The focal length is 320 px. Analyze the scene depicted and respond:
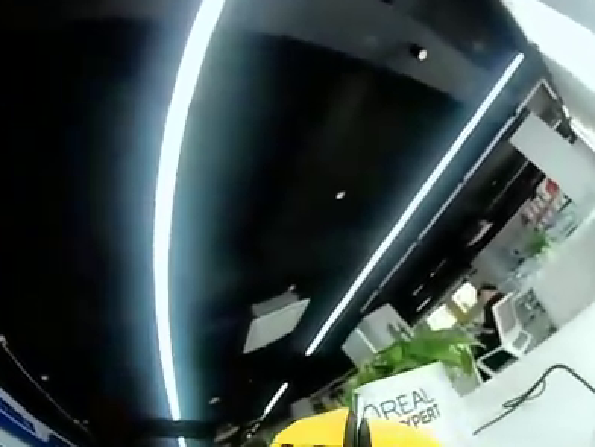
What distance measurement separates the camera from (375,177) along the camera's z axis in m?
3.32

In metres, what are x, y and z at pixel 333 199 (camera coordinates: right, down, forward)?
(0.359, -0.239, 3.264)

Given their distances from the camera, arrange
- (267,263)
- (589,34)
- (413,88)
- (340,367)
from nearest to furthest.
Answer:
(589,34), (413,88), (267,263), (340,367)

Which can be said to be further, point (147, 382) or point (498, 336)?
point (147, 382)

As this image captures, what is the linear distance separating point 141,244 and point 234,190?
0.88 meters

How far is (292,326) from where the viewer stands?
4.57 m

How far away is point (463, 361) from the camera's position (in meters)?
0.65

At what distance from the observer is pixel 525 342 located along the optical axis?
211.7 centimetres

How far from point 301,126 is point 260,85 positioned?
53.8 cm

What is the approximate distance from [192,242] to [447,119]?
289.5cm

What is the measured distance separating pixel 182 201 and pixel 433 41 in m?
2.47

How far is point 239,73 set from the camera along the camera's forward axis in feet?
6.29

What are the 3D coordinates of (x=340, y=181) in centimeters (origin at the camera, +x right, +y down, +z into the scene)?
(41.6, -41.1, 313.3)

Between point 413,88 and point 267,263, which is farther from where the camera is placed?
point 267,263

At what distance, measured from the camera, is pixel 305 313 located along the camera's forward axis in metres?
4.60

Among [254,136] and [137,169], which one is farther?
[254,136]

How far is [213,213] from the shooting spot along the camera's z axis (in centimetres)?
263.4

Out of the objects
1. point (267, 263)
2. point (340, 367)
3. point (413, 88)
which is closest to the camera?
point (413, 88)

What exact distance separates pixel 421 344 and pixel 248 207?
2.25m

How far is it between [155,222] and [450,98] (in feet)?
9.81

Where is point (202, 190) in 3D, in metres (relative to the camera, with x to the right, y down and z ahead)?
(-0.743, -0.260, 2.425)

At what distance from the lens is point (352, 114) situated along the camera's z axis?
2.61 m

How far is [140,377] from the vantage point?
3495 mm
